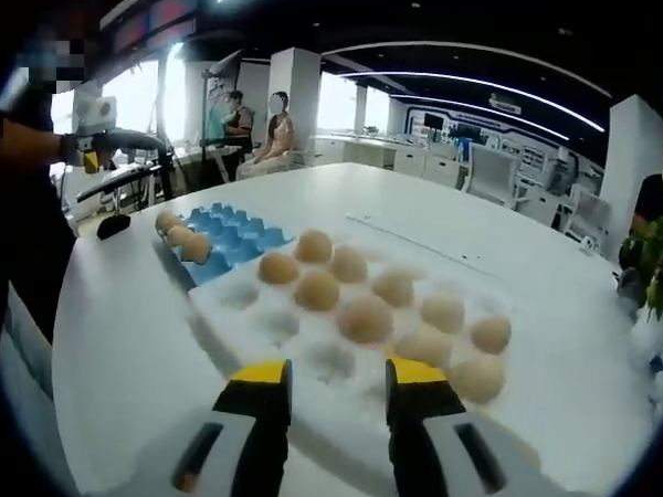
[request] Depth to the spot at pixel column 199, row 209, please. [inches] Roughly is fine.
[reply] 15 inches.
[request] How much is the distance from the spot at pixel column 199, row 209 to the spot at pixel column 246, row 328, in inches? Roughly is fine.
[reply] 12 inches.
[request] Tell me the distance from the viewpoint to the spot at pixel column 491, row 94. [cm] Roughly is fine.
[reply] 407 centimetres.
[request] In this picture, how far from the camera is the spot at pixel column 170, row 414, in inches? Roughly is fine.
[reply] 4 inches.
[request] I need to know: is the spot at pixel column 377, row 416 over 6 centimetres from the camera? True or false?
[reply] True.
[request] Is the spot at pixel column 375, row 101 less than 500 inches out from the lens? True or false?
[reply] True.
